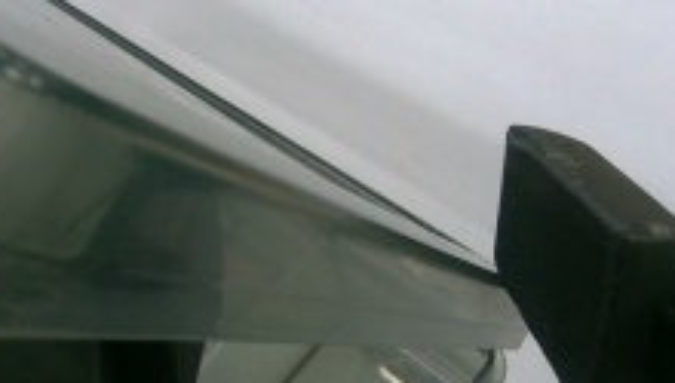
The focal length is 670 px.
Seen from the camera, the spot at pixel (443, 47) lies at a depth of 24.3 cm.
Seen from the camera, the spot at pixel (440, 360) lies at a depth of 18.0 cm.
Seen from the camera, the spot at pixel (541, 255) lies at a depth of 9.5 cm.
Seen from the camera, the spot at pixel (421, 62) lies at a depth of 24.1 cm.
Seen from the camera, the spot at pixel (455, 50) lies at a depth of 24.1 cm.
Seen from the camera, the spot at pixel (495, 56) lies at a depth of 23.6 cm.
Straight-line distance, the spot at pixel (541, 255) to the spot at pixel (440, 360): 9.2 cm.
